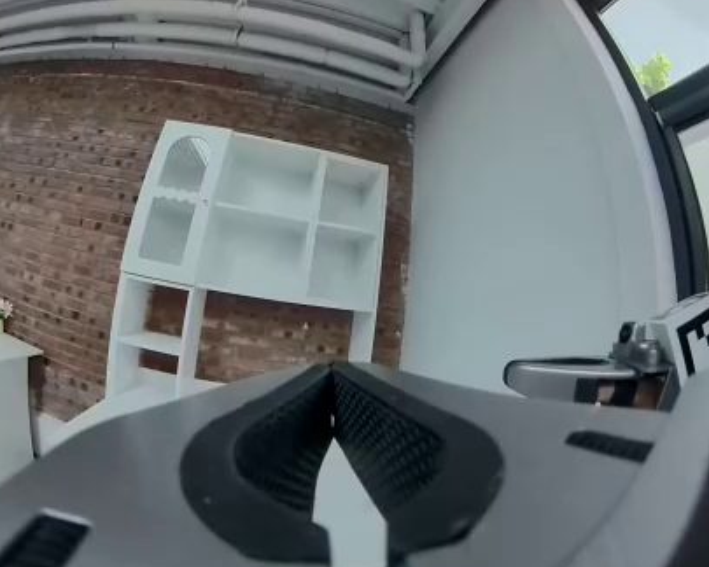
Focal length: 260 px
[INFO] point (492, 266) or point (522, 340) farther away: point (492, 266)
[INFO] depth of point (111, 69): 0.837 m
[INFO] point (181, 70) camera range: 1.000 m
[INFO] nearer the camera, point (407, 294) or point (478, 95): point (478, 95)
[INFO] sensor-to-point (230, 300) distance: 1.152 m
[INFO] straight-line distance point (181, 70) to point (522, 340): 2.079 m
